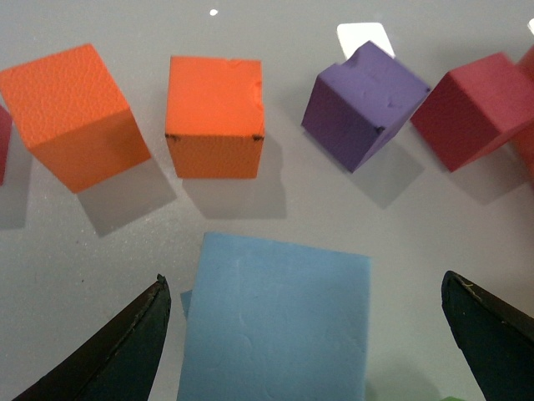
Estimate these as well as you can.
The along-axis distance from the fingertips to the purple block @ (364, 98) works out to 5.8 in.
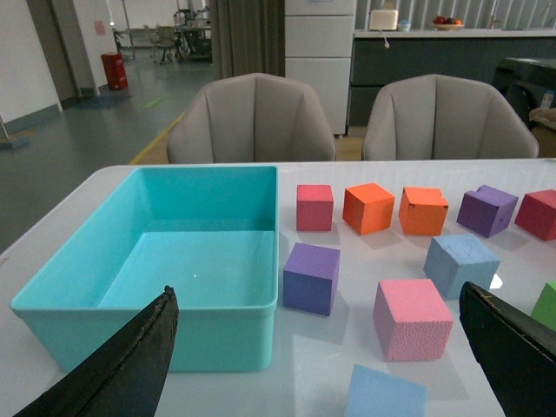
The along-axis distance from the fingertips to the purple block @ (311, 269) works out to 9.4 in.
